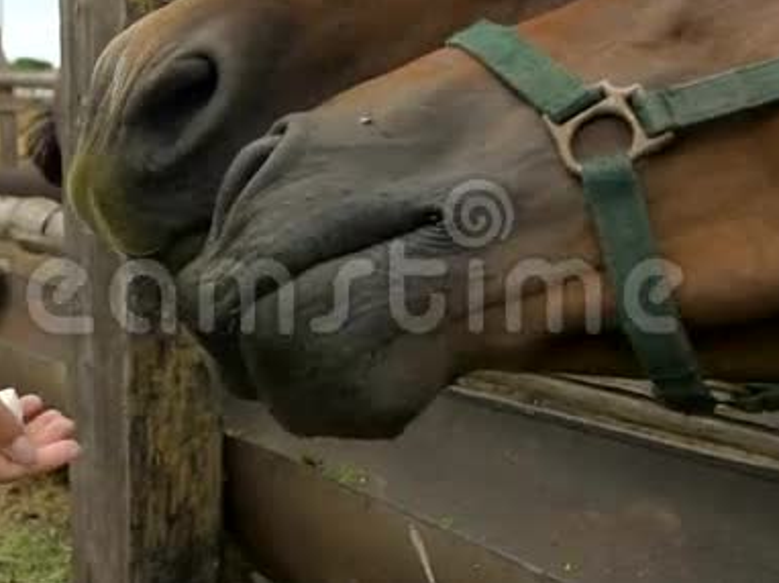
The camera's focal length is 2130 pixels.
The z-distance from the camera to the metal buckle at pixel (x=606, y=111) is 1.24 meters.
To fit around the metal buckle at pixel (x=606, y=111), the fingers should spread 0.05 meters.
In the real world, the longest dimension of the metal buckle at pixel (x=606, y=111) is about 0.07 meters.
